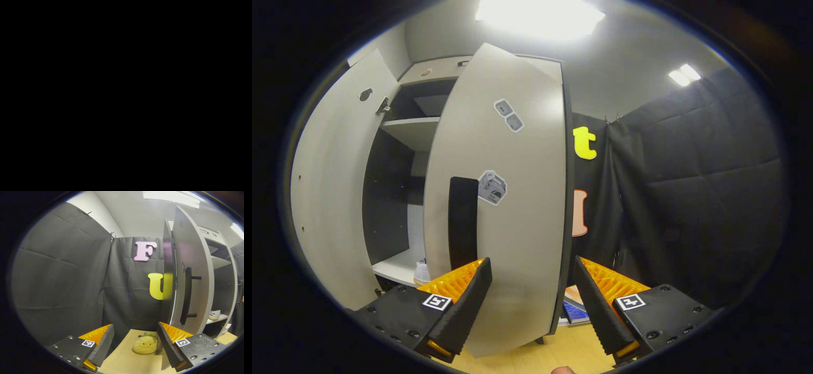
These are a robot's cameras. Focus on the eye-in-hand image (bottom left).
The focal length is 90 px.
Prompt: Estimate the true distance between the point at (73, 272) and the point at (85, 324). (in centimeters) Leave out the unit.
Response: 66.9

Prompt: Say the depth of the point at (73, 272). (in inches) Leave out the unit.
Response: 28.6

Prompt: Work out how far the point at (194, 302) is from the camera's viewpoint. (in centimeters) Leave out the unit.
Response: 17.7

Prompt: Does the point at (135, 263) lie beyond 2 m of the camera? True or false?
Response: false

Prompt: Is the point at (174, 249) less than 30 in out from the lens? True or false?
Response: true

